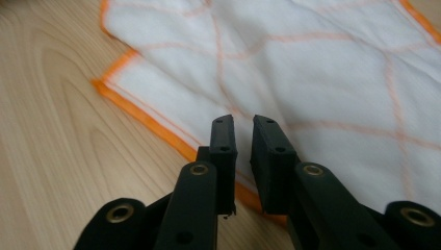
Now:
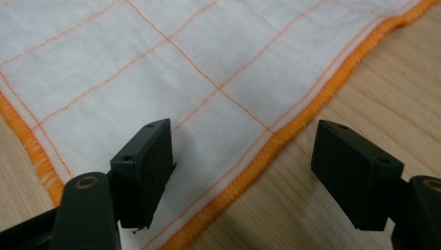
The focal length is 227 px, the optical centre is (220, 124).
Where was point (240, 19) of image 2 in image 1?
[314, 91]
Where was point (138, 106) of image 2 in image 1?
hidden
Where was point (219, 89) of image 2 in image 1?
hidden
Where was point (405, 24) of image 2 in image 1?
out of view
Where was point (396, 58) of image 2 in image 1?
out of view
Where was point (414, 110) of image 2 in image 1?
out of view
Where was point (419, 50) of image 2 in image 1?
out of view
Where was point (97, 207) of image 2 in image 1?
on the gripper
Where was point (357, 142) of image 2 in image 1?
on the gripper
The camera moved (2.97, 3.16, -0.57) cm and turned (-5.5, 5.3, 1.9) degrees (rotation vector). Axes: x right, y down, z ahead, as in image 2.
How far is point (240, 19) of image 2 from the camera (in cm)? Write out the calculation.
Match in image 1: (314, 91)
Lens distortion: small
Corrected for the turn = (314, 91) rotated by (5.5, -5.3, -1.9) degrees = (290, 67)
Parallax in x = 290 - 240 = 50 px
Pixels from centre = 290 - 220 = 70 px
Depth = (focal length * move right - pixels from centre * move ahead) / parallax = (227 * 2.97 - 70 * (-0.57)) / 50 = (674.19 - (-39.9)) / 50 = 714.09 / 50 = 14.3 cm
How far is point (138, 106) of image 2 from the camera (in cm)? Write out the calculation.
Match in image 1: hidden, so can't triangulate
Depth: about 11.9 cm
